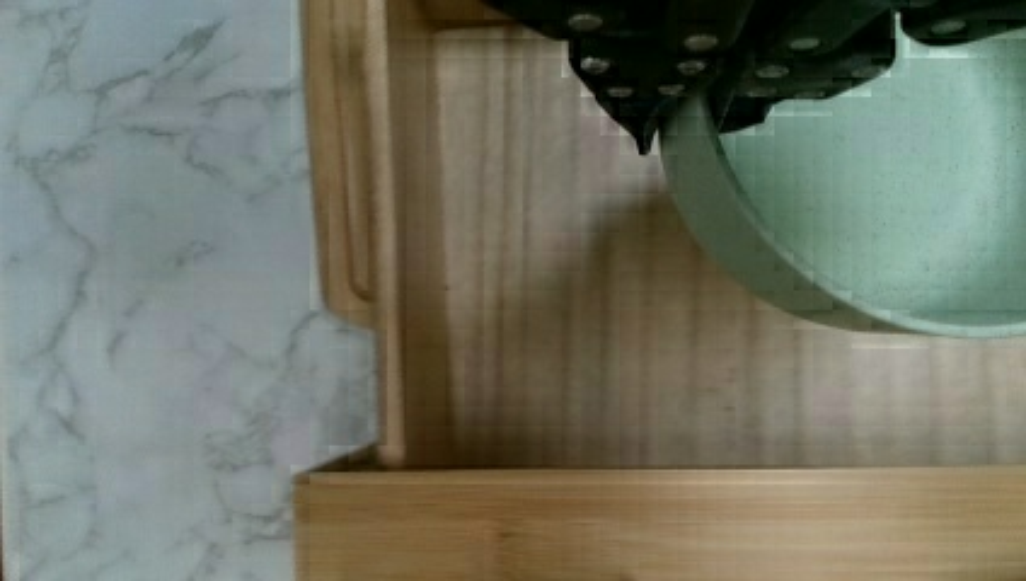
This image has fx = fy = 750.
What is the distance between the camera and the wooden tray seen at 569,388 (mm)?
334
